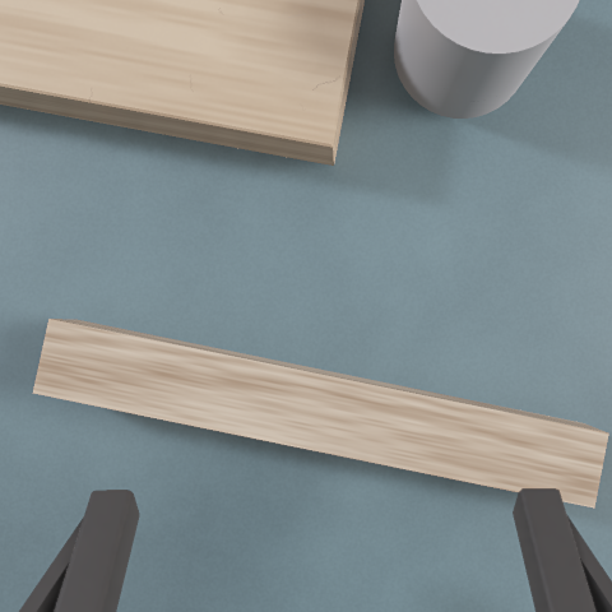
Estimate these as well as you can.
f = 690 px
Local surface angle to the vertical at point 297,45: 90°
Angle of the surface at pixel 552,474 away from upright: 90°
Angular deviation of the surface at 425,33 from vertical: 0°
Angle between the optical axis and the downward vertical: 4°
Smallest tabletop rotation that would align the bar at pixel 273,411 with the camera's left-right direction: 12°
